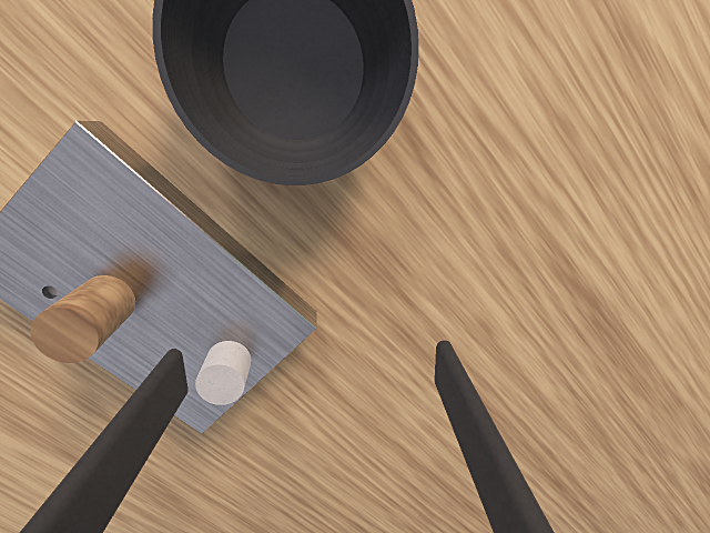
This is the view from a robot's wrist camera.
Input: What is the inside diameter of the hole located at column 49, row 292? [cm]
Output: 0.6 cm
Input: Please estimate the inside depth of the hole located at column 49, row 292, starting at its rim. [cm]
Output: 0.4 cm
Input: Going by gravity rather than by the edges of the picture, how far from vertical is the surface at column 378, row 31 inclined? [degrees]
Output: 30°
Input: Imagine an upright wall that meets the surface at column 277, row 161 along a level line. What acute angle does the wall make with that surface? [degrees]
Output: 23°
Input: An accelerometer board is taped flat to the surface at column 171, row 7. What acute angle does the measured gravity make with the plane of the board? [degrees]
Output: 4°
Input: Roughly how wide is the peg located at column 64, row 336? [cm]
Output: 2.3 cm
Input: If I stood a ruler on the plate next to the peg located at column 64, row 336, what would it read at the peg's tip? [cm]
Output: 3.3 cm
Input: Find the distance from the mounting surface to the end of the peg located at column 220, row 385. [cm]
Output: 2.0 cm
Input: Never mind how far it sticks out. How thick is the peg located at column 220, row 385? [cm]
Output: 2.1 cm
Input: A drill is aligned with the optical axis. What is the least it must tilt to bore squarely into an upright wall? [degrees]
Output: 70°
